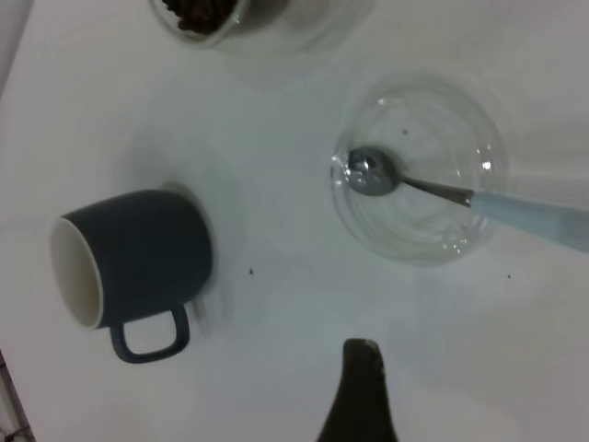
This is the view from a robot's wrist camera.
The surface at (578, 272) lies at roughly 230 mm from the camera.
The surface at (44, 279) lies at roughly 667 mm from the camera.
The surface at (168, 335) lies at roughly 486 mm from the camera.
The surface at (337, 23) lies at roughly 290 mm from the camera.
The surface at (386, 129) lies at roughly 282 mm from the camera.
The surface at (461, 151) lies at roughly 256 mm from the camera.
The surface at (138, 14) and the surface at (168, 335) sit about 261 mm from each other.
